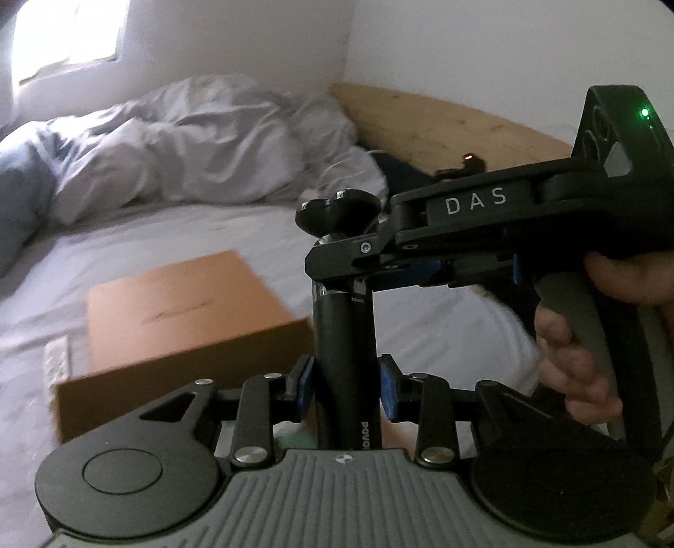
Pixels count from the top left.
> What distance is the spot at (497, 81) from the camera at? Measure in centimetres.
79.5
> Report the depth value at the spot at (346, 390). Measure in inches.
4.9
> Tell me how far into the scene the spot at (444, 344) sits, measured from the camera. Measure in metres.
0.487
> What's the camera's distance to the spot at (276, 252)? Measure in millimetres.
640
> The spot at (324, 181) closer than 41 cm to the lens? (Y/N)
N
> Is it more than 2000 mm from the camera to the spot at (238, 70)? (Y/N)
N
